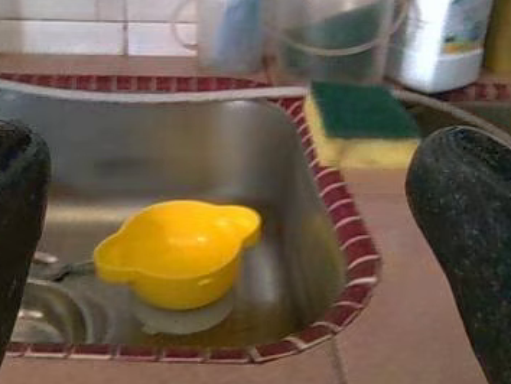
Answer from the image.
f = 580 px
The breadth of the yellow bowl is about 11.7 centimeters.
The yellow bowl sits 50.3 centimeters from the camera.
